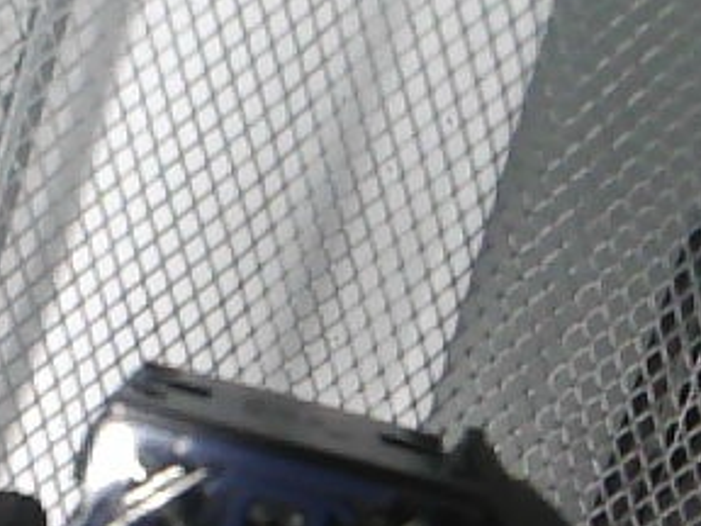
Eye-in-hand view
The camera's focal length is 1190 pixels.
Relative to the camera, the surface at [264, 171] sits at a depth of 10.4 inches.
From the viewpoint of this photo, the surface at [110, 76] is 10.4 inches away.
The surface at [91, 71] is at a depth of 10.4 inches.
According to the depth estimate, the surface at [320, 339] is 10.4 inches from the camera.
